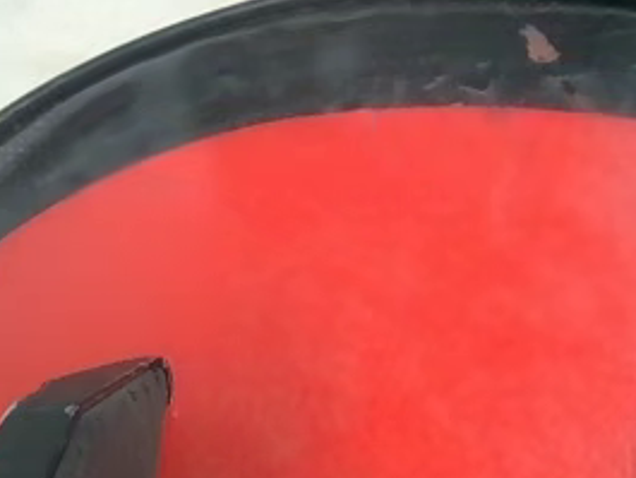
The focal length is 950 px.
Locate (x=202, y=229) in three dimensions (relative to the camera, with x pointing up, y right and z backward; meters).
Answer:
(0.001, -0.015, -0.131)

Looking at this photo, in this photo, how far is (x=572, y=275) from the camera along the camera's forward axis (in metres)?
0.119

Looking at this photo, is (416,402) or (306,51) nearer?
(416,402)

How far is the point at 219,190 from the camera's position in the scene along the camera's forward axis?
13.5cm

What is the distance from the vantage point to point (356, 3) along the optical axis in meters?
0.152

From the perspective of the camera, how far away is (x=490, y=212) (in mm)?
128

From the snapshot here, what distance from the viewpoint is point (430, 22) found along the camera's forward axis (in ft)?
0.497

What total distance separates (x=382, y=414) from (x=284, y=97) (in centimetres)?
5.8

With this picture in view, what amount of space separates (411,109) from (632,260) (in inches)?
1.65

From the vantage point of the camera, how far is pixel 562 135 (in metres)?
0.137

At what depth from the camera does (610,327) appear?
0.370ft

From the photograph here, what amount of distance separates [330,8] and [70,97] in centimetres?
4.2

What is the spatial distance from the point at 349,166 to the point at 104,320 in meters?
0.040

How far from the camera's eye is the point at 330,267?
0.124 meters

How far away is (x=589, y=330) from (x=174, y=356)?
5.1 cm

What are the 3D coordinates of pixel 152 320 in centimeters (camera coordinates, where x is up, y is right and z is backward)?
(-1.0, -2.1, -12.1)

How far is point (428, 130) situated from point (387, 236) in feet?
0.071

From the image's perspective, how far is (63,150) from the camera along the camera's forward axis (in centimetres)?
14.1

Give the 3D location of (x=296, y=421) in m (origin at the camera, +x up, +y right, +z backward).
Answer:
(-0.021, -0.002, -0.109)
